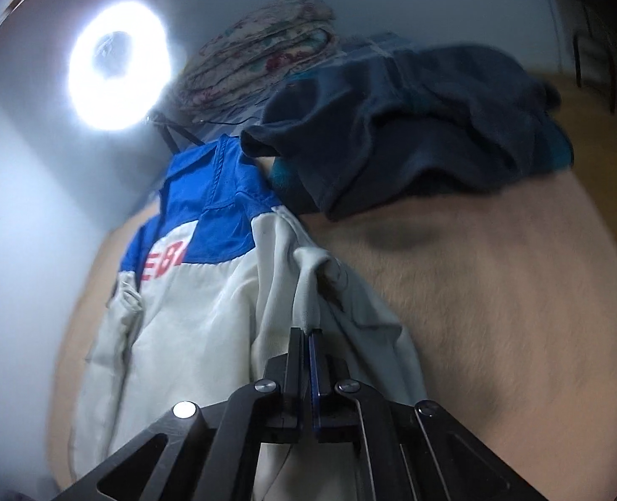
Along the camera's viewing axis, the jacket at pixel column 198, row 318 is 21.5 cm out.
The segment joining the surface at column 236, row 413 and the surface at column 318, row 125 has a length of 21.1 cm.
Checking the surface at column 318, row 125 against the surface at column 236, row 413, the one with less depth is the surface at column 236, row 413.
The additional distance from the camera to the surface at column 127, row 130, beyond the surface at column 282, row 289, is 54.6 cm.
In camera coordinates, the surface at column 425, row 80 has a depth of 19.2 cm.
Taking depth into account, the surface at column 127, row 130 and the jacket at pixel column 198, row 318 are 88.8 cm apart.
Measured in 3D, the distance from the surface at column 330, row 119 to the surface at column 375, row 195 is 7.9 cm.
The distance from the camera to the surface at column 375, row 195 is 19.3 cm.
